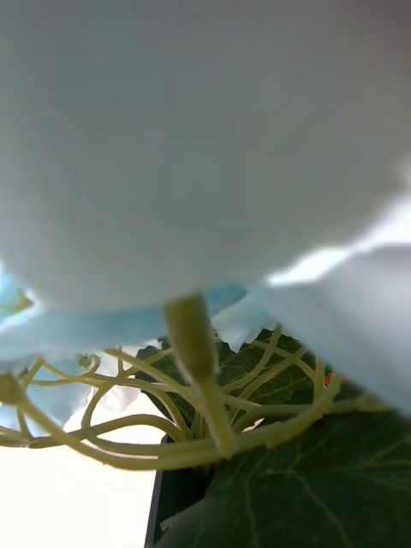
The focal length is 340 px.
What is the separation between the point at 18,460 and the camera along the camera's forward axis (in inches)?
12.66

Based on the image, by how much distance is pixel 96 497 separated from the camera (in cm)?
31.0

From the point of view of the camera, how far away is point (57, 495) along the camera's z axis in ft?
1.02

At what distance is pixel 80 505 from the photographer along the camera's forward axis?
309mm

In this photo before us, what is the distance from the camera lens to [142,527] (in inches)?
11.88

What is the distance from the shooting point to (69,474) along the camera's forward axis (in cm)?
31.5

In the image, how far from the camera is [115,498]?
1.011ft
